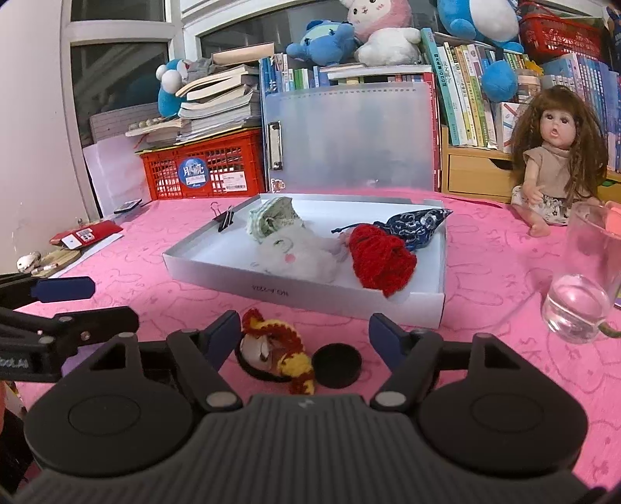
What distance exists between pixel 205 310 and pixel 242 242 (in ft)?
0.45

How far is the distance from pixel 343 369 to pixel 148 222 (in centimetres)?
53.2

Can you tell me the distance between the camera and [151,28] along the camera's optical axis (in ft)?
1.97

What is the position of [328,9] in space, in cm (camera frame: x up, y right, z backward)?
(64.3, 5.6, -58.5)

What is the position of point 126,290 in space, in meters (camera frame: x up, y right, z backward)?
(-0.054, -0.225, -0.307)

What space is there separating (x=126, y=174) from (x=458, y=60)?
2.735ft

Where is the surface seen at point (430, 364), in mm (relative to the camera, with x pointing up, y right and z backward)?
(-32, 34, -70)

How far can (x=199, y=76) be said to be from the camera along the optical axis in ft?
1.77

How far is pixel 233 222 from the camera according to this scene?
16.64 inches

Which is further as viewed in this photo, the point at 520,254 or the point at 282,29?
the point at 282,29

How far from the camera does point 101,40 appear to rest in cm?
47.4

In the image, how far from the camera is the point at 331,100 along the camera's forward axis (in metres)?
0.49

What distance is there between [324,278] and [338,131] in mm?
350

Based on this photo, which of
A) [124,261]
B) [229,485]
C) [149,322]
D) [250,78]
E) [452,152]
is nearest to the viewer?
[229,485]

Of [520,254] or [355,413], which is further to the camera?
[520,254]

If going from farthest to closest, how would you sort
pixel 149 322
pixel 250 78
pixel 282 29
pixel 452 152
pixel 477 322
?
pixel 282 29 → pixel 250 78 → pixel 452 152 → pixel 149 322 → pixel 477 322

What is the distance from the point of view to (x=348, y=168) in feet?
1.73

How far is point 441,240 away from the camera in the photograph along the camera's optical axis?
1.022 feet

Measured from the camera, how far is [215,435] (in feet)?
0.14

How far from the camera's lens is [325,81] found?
1.653 ft

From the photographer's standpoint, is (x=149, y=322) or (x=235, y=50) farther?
(x=235, y=50)

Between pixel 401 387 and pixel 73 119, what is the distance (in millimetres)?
800

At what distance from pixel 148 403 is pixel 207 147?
0.64 m
